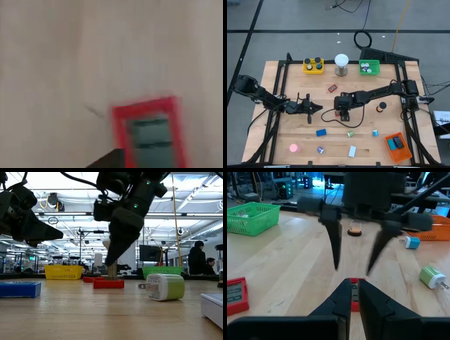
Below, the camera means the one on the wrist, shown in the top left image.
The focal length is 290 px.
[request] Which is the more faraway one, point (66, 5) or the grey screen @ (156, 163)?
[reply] point (66, 5)
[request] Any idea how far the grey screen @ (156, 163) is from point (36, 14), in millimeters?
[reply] roughly 102mm
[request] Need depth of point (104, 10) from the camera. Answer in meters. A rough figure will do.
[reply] roughly 0.16m
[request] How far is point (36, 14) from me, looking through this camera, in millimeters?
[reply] roughly 167mm
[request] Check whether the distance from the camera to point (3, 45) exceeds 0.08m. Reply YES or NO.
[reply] YES
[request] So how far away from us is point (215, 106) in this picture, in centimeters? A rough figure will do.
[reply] roughly 15cm
